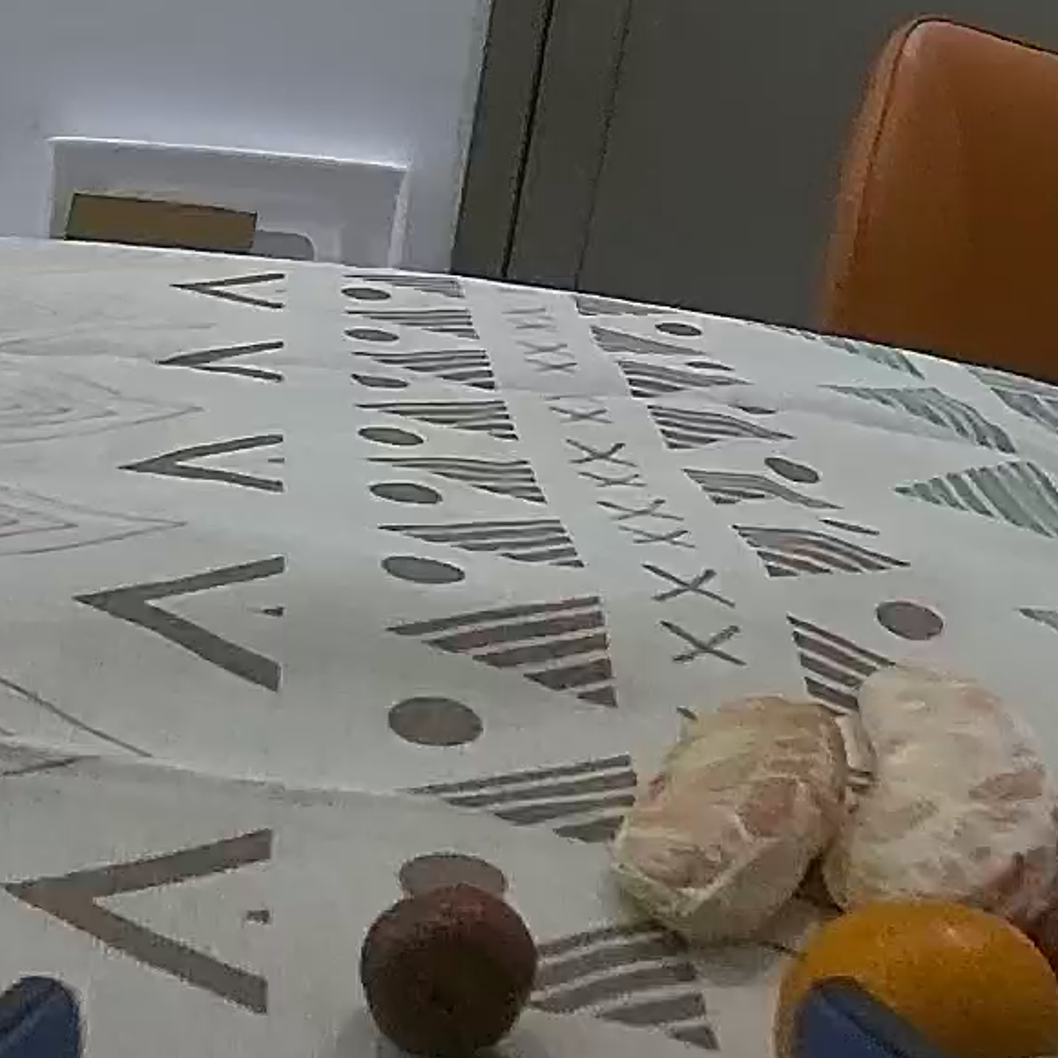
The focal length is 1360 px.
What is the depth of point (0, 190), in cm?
164.0
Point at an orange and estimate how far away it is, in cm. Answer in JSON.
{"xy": [925, 978], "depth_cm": 17.5}
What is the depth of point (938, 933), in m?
0.180
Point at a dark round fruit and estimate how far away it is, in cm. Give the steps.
Pixel: (451, 969)
Edge pixels: (369, 1011), (527, 932)
Size in the image = sqrt((527 - 369)^2 + (1011 - 932)^2) = 177 px
Physical size: about 2.6 cm
Depth = focal length * physical size / size in the image = 1360 * 2.6 / 177 = 20.0 cm
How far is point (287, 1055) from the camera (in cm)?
19.3
